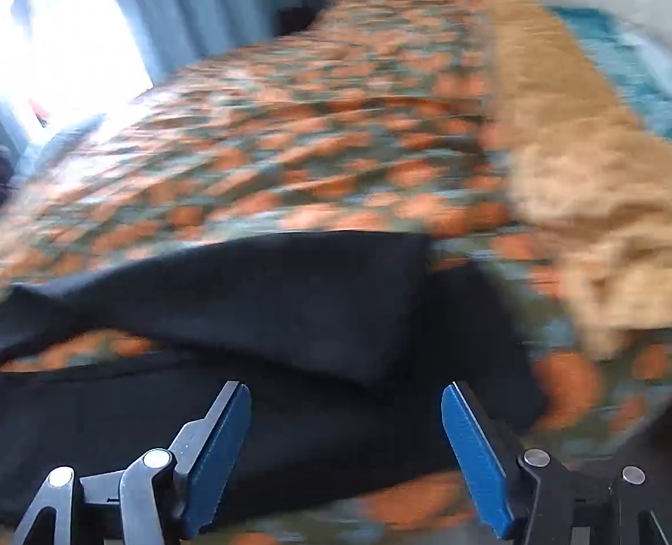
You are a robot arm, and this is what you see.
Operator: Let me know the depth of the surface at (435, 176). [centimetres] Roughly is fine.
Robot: The camera is 36 centimetres from the surface at (435, 176).
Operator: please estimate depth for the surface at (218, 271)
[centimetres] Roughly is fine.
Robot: Roughly 31 centimetres from the viewpoint.
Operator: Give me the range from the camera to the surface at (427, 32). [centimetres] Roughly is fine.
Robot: It's roughly 56 centimetres from the lens.
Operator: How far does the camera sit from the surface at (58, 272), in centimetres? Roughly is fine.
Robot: Approximately 46 centimetres.
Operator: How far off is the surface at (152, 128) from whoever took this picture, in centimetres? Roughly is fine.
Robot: It's roughly 84 centimetres from the lens.
